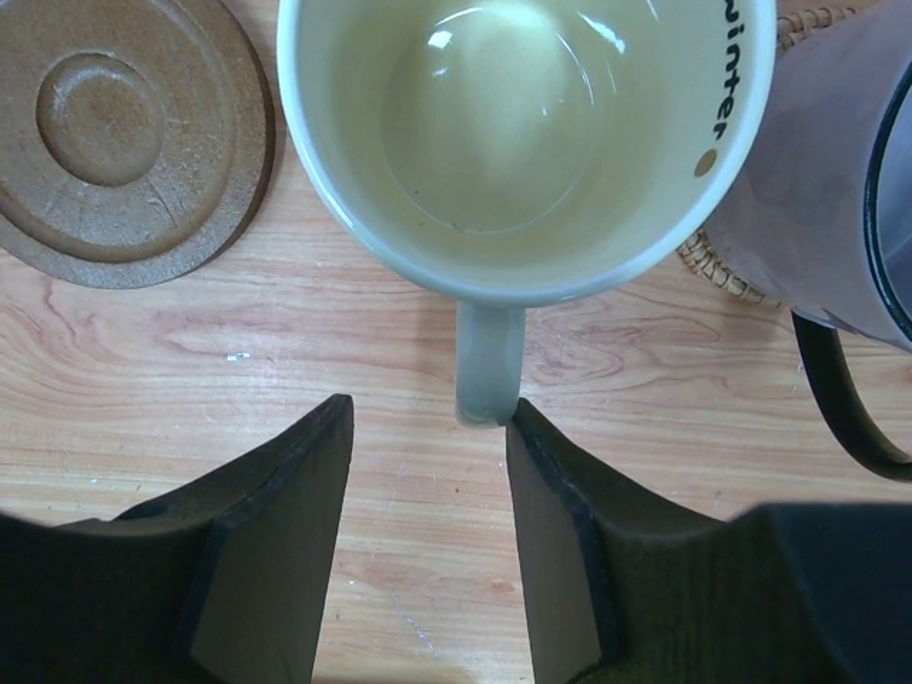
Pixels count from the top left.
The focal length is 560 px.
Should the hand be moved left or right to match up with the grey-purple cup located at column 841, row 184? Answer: Pretty sure it's right.
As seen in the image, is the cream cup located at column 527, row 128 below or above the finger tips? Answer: The cream cup located at column 527, row 128 appears above the finger tips in the image.
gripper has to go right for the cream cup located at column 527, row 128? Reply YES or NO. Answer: YES
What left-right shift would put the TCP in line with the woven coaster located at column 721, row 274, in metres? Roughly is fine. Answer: My estimate is 0.10 metres right.
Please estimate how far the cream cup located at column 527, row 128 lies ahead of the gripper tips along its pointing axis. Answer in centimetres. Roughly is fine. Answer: About 9 centimetres.
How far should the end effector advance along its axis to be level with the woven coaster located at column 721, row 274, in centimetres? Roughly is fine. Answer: About 6 centimetres.
